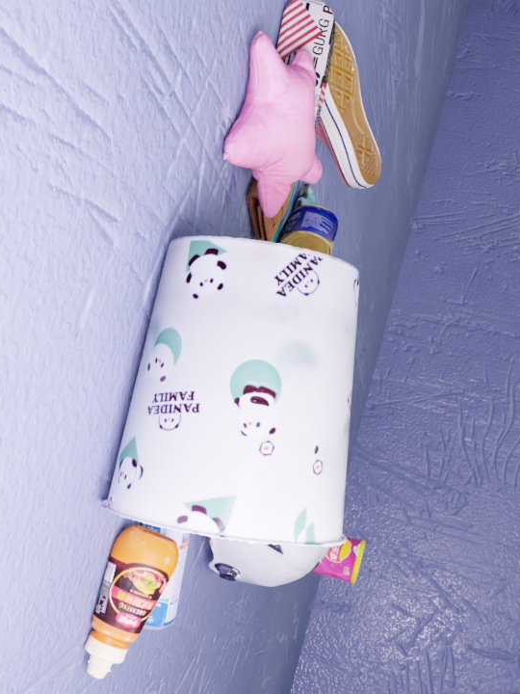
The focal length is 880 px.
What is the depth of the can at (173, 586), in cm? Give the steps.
Opposite edges: (170, 528), (163, 628)
True span ≈ 10.9 cm
Span in pixels = √((170 - 163)² + (628 - 528)²) = 100 px
Distance from the camera = focal length · true span / span in pixels = 880 · 10.9 / 100 = 95.9 cm
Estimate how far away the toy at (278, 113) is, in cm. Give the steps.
Opposite edges: (261, 30), (274, 217)
True span ≈ 20.4 cm
Span in pixels = √((274 - 261)² + (217 - 30)²) = 187 px
Distance from the camera = focal length · true span / span in pixels = 880 · 20.4 / 187 = 96.0 cm
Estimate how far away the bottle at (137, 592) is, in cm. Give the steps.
Opposite edges: (159, 532), (88, 674)
True span ≈ 15.7 cm
Span in pixels = √((159 - 88)² + (674 - 532)²) = 159 px
Distance from the camera = focal length · true span / span in pixels = 880 · 15.7 / 159 = 86.9 cm
